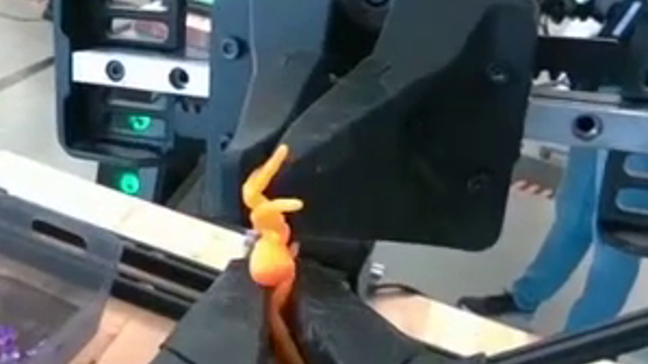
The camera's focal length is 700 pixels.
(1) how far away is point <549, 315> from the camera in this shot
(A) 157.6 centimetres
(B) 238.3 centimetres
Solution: B
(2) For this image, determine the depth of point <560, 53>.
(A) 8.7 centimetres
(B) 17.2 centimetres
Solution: B
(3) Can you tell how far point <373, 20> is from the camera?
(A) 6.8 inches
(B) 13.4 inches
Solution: A
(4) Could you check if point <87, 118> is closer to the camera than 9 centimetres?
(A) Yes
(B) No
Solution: B
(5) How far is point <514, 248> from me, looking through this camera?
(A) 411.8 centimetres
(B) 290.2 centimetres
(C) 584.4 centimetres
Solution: B
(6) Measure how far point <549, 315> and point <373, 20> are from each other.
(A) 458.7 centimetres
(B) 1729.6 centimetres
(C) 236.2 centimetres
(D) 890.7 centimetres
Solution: C
